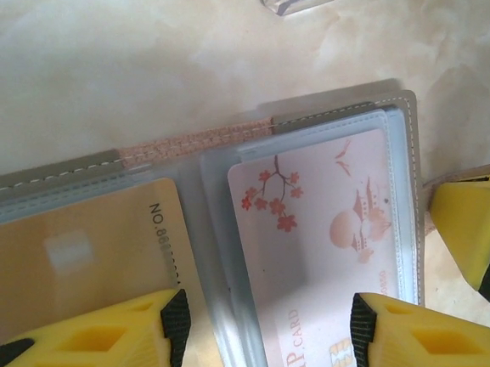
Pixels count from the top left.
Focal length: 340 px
### If I nudge the gripper to the left, will it move toward the card holder @ x=188, y=160?
yes

### Which lateral direction should the end effector move to get clear of the gold credit card @ x=103, y=251?
right

### If the card holder @ x=188, y=160 were slid to the gold credit card @ x=103, y=251, which way would it move in the image, down or up?
down

### Would the gripper's fingertips stop short of the card holder @ x=188, y=160 on a forward move of 29 millimeters?
no

